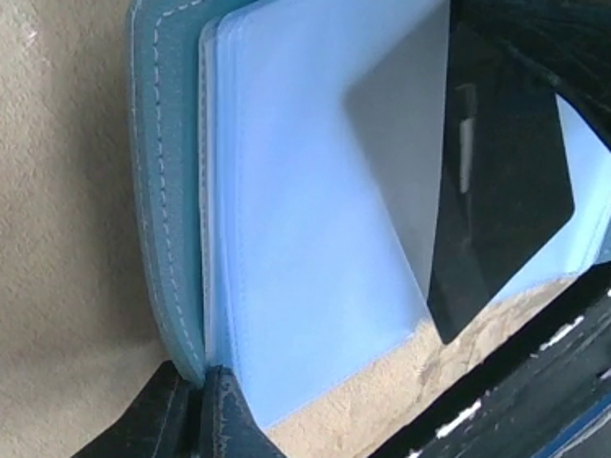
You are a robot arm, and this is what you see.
the spot at (95, 369) camera distance (inches): 5.9
nearest to cam (the spot at (119, 184)|the spot at (584, 206)): spot at (119, 184)
the spot at (119, 184) → the spot at (447, 35) length (inches): 2.7
the spot at (447, 35) range from camera (inches): 5.5
est. distance the spot at (584, 206) to the spot at (447, 352) (inches): 2.3
the spot at (95, 369) distance from the spot at (569, 145) (inches): 4.9
